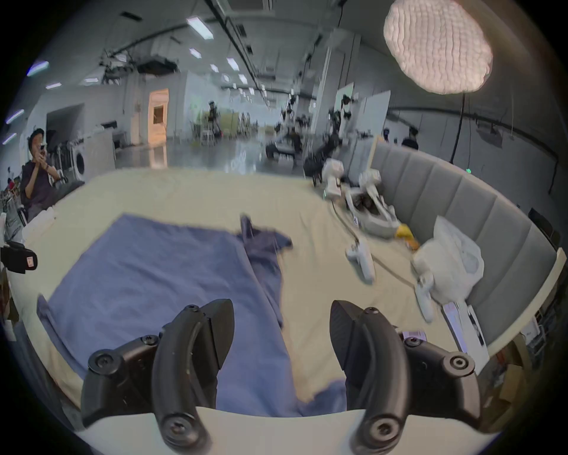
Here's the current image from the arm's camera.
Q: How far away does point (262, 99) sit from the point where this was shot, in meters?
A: Point (262, 99) sits 5.38 m from the camera.
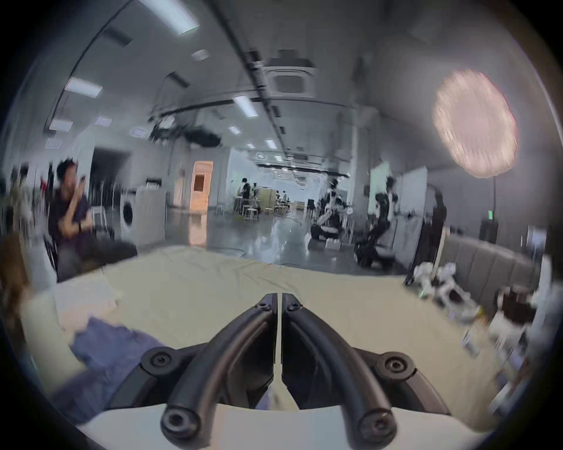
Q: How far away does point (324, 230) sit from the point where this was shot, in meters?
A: Point (324, 230) sits 3.84 m from the camera.
